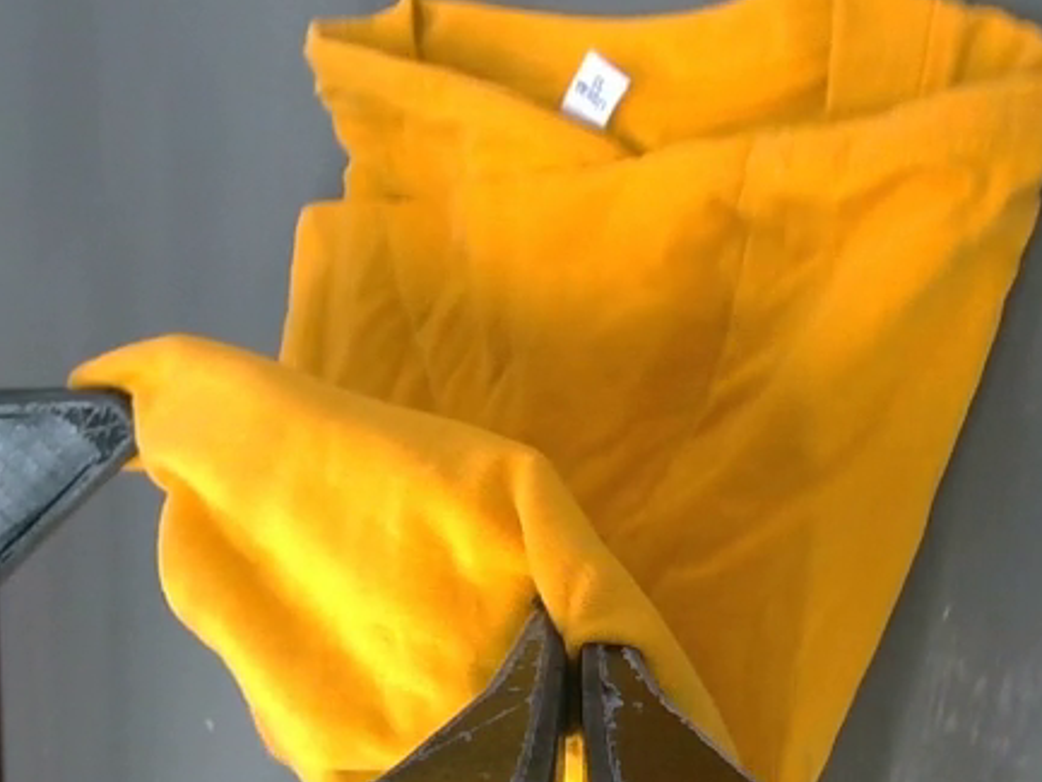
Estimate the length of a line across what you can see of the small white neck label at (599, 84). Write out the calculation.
Physical size ≈ 1.5 cm
Edge pixels: (581, 118), (611, 63)
Apparent size = √((611 − 581)² + (118 − 63)²) = 63 px
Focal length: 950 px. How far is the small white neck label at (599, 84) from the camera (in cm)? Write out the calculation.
Depth = focal length × physical size ÷ apparent size = 950 × 1.5 ÷ 63 = 22.6 cm
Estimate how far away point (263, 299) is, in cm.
33.1
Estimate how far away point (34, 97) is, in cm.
40.1
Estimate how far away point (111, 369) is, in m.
0.213
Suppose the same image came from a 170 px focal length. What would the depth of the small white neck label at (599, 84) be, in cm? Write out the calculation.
Depth = focal length × physical size ÷ apparent size = 170 × 1.5 ÷ 63 = 4.0 cm
